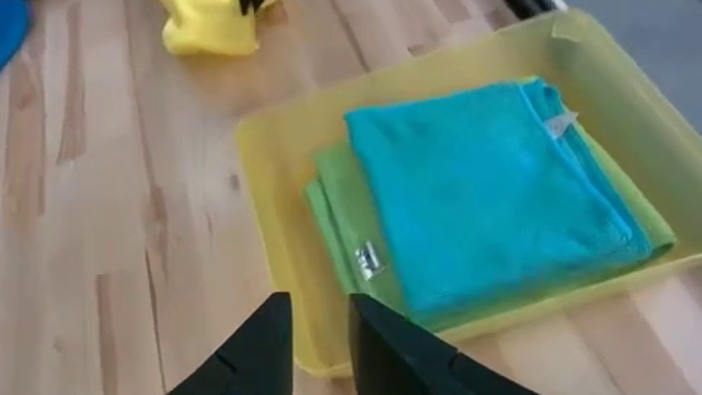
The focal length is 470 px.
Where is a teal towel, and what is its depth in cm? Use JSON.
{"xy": [506, 218], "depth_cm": 29.7}
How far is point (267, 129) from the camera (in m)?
0.41
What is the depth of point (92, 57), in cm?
50.6
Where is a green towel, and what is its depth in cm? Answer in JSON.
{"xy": [338, 195], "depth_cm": 35.4}
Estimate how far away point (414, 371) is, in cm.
7.0
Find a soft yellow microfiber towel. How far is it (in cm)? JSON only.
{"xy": [206, 28], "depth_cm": 43.8}
